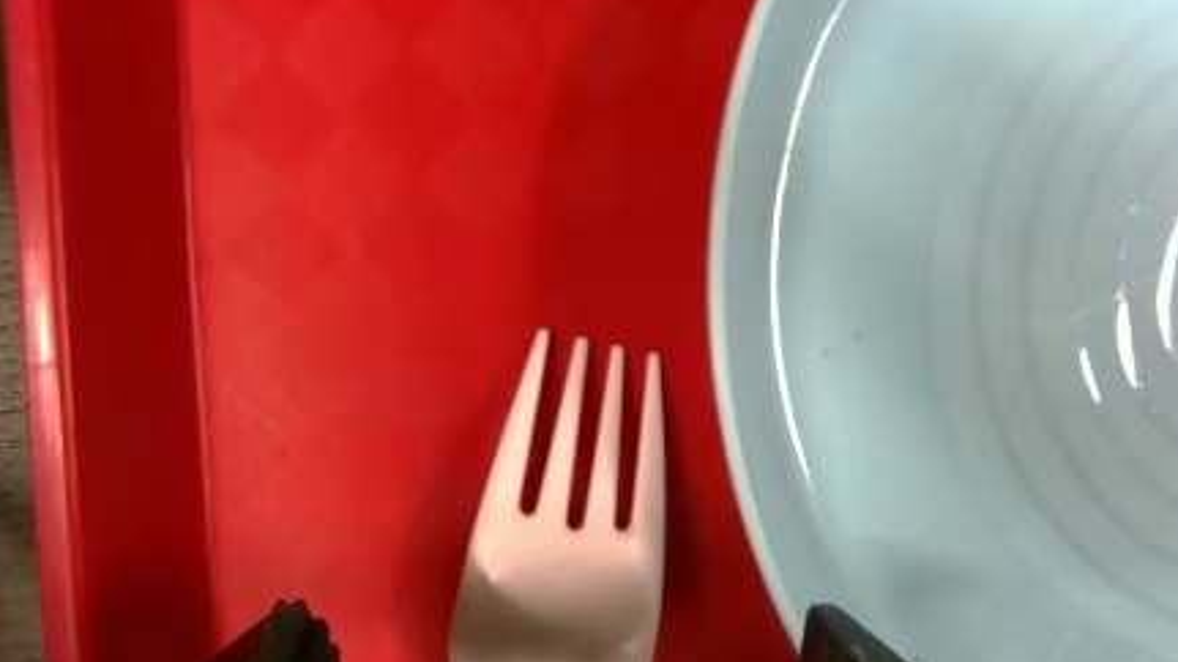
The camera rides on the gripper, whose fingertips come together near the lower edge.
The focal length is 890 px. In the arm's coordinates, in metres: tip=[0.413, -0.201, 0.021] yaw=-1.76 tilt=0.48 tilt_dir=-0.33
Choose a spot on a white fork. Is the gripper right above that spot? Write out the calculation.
White fork: pixel (572, 581)
Spot straight below the gripper: (548, 602)
Error right in the image ≈ 0.004 m
Error up in the image ≈ 0.003 m
Image right, in the arm's axes = (cos(yaw), sin(yaw)) = (cos(-1.76), sin(-1.76)) = (-0.188, -0.982)
Image up, in the arm's axes = (-sin(yaw), cos(yaw)) = (0.982, -0.188)
Move = error right × image right + error up × image up = 0.004 × (-0.188, -0.982) + 0.003 × (0.982, -0.188) = (0.002, -0.004) m
New position = tip + move = (0.413, -0.201) + (0.002, -0.004) = (0.415, -0.205) m
Length of the move = √(0.002² + (-0.004)²) = 0.004 m
Lined up (within 0.02 m)? 0.004 < 0.02, so yes
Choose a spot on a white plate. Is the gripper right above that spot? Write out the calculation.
White plate: pixel (1086, 255)
Spot straight below the gripper: (548, 602)
Error right in the image ≈ 0.076 m
Error up in the image ≈ 0.047 m
Image right, in the arm's axes = (cos(yaw), sin(yaw)) = (cos(-1.76), sin(-1.76)) = (-0.188, -0.982)
Image up, in the arm's axes = (-sin(yaw), cos(yaw)) = (0.982, -0.188)
Move = error right × image right + error up × image up = 0.076 × (-0.188, -0.982) + 0.047 × (0.982, -0.188) = (0.032, -0.083) m
New position = tip + move = (0.413, -0.201) + (0.032, -0.083) = (0.445, -0.284) m
Length of the move = √(0.032² + (-0.083)²) = 0.089 m
Lined up (within 0.02 m)? 0.089 ≥ 0.02, so no
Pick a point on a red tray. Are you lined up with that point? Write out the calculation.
Red tray: pixel (348, 170)
Spot straight below the gripper: (548, 602)
Error right in the image ≈ -0.027 m
Error up in the image ≈ 0.057 m
Image right, in the arm's axes = (cos(yaw), sin(yaw)) = (cos(-1.76), sin(-1.76)) = (-0.188, -0.982)
Image up, in the arm's axes = (-sin(yaw), cos(yaw)) = (0.982, -0.188)
Move = error right × image right + error up × image up = -0.027 × (-0.188, -0.982) + 0.057 × (0.982, -0.188) = (0.061, 0.016) m
New position = tip + move = (0.413, -0.201) + (0.061, 0.016) = (0.474, -0.185) m
Length of the move = √(0.061² + 0.016²) = 0.063 m
Lined up (within 0.02 m)? 0.063 ≥ 0.02, so no
